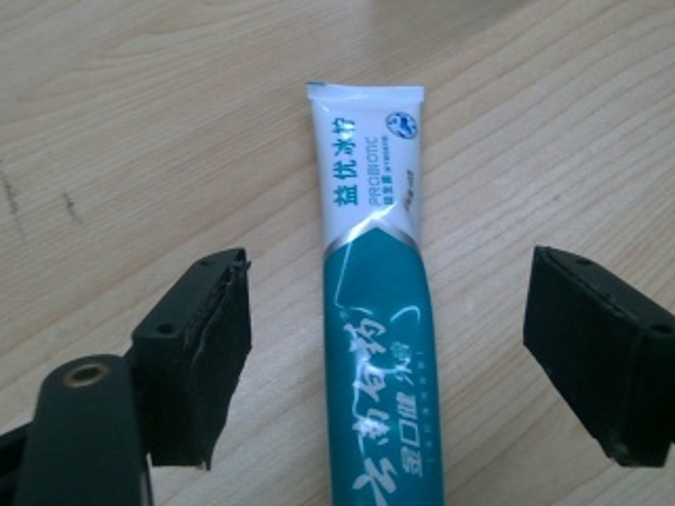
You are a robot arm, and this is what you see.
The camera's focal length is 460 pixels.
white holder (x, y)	no white holder visible
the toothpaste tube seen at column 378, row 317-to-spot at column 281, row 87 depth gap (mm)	56
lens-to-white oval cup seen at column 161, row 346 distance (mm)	no white oval cup in this image
